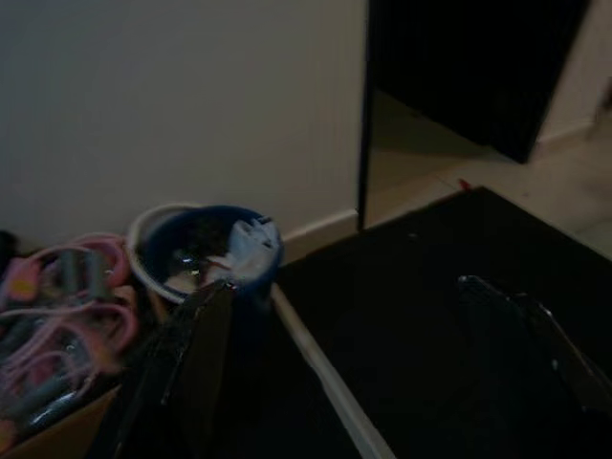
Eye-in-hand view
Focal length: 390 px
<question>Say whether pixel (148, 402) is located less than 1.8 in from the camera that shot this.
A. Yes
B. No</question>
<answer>B. No</answer>
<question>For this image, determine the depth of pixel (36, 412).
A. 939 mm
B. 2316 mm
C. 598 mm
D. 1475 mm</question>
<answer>C. 598 mm</answer>
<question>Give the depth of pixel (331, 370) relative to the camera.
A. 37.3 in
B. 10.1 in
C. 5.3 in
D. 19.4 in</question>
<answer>A. 37.3 in</answer>
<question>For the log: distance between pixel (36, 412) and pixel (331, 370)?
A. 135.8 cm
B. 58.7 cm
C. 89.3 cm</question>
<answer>B. 58.7 cm</answer>
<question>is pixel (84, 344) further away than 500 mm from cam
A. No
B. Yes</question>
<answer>B. Yes</answer>
